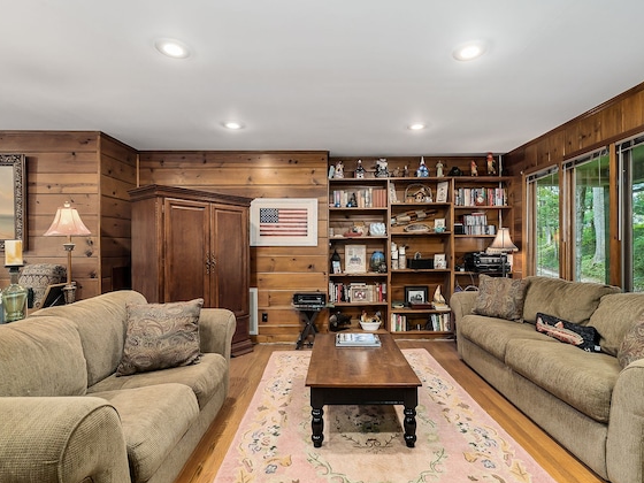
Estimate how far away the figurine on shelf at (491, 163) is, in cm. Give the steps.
Endpoints: (491, 152), (492, 175)
Physical size ≈ 29.9 cm
Size in the image = √((492 − 491)² + (175 − 152)²) = 23 px
Focal length ≈ 350 px
Distance = focal length × physical size / size in the image = 350 × 29.9 / 23 = 455.0 cm
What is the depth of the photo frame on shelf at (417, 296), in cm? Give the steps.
Endpoints: (404, 295), (428, 295)
Physical size ≈ 31.3 cm
Size in the image = 428 − 404 = 24 px
Distance = focal length × physical size / size in the image = 350 × 31.3 / 24 = 456.5 cm
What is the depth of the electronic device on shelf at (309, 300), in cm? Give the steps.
Endpoints: (292, 300), (326, 300)
Physical size ≈ 40.0 cm
Size in the image = 326 − 292 = 34 px
Distance = focal length × physical size / size in the image = 350 × 40.0 / 34 = 411.8 cm
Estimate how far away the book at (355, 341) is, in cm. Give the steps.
Endpoints: (335, 339), (380, 340)
Physical size ≈ 36.7 cm
Size in the image = √((380 − 335)² + (340 − 339)²) = 45 px
Distance = focal length × physical size / size in the image = 350 × 36.7 / 45 = 285.4 cm
